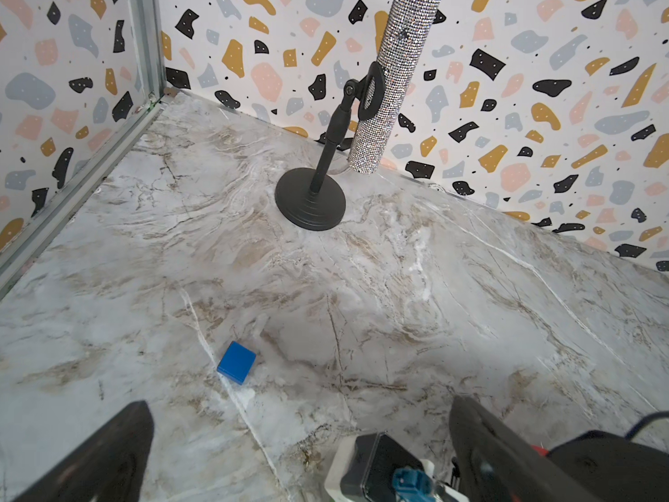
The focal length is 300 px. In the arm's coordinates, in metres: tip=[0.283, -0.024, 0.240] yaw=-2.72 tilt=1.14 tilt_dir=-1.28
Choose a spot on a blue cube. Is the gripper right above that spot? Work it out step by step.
Blue cube: pixel (235, 364)
Spot straight below the gripper: (232, 471)
Offset right in the image: about -0.009 m
Offset up in the image: about 0.083 m
Image right, in the arm's axes = (cos(yaw), sin(yaw)) = (cos(-2.72), sin(-2.72)) = (-0.912, -0.409)
Image up, in the arm's axes = (-sin(yaw), cos(yaw)) = (0.409, -0.912)
Move = offset right * image right + offset up * image up = -0.009 * (-0.912, -0.409) + 0.083 * (0.409, -0.912) = (0.042, -0.072) m
Goal = tip + move = (0.283, -0.024) + (0.042, -0.072) = (0.325, -0.096) m
Length of the move = sqrt(0.042^2 + (-0.072)^2) = 0.083 m
Lined up (within 0.02 m)? 0.083 >= 0.02, so no
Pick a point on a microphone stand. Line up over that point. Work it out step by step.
Microphone stand: pixel (310, 195)
Spot straight below the gripper: (232, 471)
Offset right in the image: about 0.073 m
Offset up in the image: about 0.324 m
Image right, in the arm's axes = (cos(yaw), sin(yaw)) = (cos(-2.72), sin(-2.72)) = (-0.912, -0.409)
Image up, in the arm's axes = (-sin(yaw), cos(yaw)) = (0.409, -0.912)
Move = offset right * image right + offset up * image up = 0.073 * (-0.912, -0.409) + 0.324 * (0.409, -0.912) = (0.066, -0.325) m
Goal = tip + move = (0.283, -0.024) + (0.066, -0.325) = (0.349, -0.349) m
Length of the move = sqrt(0.066^2 + (-0.325)^2) = 0.332 m
Lined up before moving (within 0.02 m)? 0.332 >= 0.02, so no
